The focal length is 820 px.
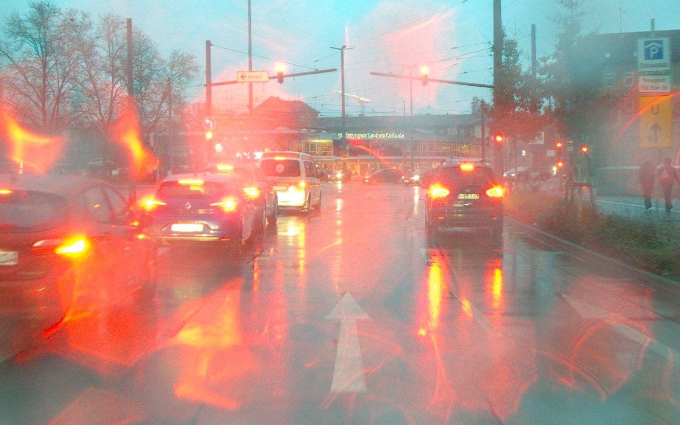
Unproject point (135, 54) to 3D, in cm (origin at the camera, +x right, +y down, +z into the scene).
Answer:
(-938, -692, 3788)

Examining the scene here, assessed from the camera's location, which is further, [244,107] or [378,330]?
[244,107]

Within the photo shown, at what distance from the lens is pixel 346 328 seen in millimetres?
8281

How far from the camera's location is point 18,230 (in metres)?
6.84

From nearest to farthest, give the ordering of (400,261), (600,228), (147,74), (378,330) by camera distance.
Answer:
1. (378,330)
2. (600,228)
3. (400,261)
4. (147,74)

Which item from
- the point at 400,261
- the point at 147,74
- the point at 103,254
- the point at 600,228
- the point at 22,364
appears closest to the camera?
the point at 22,364

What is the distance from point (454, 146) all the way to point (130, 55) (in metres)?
18.1

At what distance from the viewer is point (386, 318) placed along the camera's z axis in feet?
29.3

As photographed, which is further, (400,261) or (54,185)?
(400,261)

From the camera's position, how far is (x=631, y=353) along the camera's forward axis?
14.1 m

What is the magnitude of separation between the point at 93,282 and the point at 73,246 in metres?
0.33

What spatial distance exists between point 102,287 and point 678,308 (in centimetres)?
1046

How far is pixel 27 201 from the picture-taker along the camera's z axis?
6.89 metres

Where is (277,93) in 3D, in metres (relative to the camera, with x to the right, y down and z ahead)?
(-2.96, -5.43, 39.12)

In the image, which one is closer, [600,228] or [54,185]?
[54,185]

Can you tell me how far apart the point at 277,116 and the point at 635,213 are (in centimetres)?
2663

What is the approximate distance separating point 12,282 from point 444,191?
13663mm

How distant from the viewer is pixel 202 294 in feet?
46.7

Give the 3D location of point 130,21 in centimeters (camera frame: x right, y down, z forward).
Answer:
(-832, -724, 3281)

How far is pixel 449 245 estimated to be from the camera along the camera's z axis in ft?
64.0

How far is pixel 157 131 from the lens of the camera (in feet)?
127

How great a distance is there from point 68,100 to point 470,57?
9252mm

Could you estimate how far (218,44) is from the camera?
38532 millimetres
